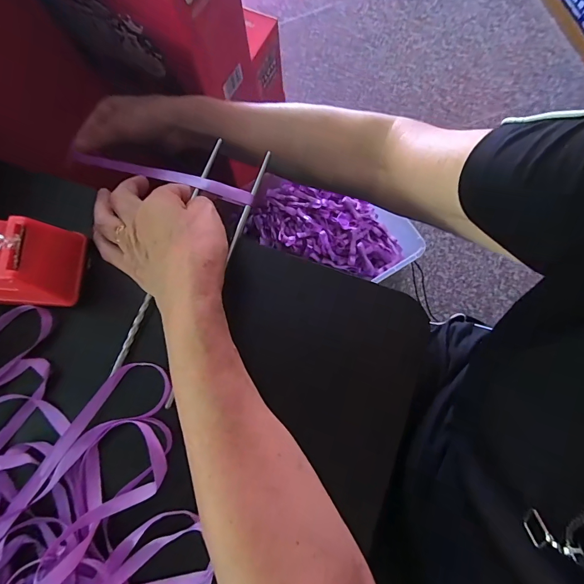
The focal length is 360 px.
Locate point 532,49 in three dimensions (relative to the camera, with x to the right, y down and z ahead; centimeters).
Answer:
(85.2, -86.0, 127.5)

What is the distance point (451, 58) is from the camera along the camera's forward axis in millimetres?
1249

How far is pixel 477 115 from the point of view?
1.19m

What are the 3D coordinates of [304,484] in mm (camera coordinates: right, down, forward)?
(7, 117, 218)

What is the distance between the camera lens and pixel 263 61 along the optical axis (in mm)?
565

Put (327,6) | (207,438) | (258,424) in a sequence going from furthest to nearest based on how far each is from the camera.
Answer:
(327,6) > (258,424) > (207,438)

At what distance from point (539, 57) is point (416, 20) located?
1.471ft

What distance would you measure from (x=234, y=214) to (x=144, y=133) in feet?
1.10

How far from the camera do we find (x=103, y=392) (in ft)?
0.86

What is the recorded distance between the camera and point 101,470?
0.26 m

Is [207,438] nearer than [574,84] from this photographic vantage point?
Yes

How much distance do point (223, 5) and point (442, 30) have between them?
4.049ft

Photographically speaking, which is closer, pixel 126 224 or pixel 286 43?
pixel 126 224

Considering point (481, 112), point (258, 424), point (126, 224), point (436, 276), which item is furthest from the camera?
point (481, 112)

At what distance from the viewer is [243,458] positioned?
0.662ft

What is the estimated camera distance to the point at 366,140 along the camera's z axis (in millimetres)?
319

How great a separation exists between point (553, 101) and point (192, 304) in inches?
59.90

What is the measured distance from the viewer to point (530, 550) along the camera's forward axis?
0.655 feet

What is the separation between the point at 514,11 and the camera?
51.00 inches

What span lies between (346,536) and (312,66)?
1390 mm

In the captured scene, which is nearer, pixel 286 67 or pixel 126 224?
pixel 126 224

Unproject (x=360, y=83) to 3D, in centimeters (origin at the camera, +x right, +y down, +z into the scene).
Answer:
(23.4, -71.9, 123.0)

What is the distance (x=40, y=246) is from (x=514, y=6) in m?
1.76
